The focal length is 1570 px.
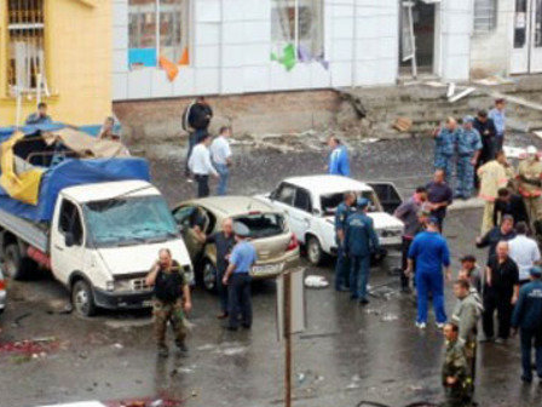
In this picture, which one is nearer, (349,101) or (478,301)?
(478,301)

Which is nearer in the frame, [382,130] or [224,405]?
[224,405]

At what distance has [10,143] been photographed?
1043 inches

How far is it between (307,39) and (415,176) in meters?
5.90

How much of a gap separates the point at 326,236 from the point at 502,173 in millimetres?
3497

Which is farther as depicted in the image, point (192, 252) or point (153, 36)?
point (153, 36)

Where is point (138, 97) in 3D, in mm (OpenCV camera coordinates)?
(-2926, -2338, 34635)

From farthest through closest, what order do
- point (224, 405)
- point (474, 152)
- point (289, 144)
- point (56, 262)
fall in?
point (289, 144) > point (474, 152) > point (56, 262) > point (224, 405)

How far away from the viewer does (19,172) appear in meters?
25.6

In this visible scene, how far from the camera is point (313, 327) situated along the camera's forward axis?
23.0 meters

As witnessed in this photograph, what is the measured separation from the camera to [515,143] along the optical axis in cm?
3615

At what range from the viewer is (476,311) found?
762 inches

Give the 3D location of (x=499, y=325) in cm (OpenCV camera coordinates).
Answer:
(327, 174, 2241)

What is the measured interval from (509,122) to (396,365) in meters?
17.1

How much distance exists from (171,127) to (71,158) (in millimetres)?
8505

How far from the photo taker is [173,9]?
35251 mm

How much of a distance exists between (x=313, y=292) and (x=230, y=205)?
6.30ft

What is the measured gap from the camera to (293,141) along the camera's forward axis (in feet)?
117

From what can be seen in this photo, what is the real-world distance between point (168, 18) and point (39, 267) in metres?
11.1

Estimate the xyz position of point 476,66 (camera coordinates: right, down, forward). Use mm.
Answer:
(5111, -3422, 38967)

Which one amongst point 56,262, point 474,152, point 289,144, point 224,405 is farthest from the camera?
point 289,144

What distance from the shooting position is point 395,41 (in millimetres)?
37714

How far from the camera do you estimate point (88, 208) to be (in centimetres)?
2382
